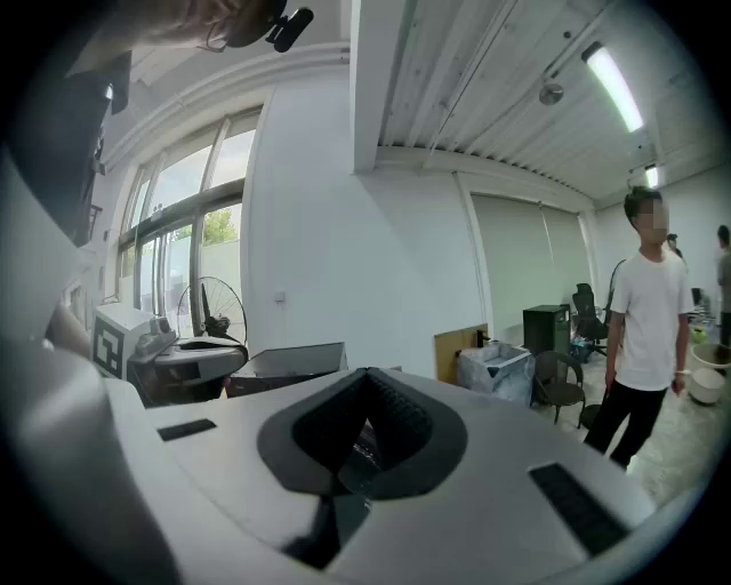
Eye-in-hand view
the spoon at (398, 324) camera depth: Not visible
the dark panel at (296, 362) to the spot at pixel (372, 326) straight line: 0.82 m
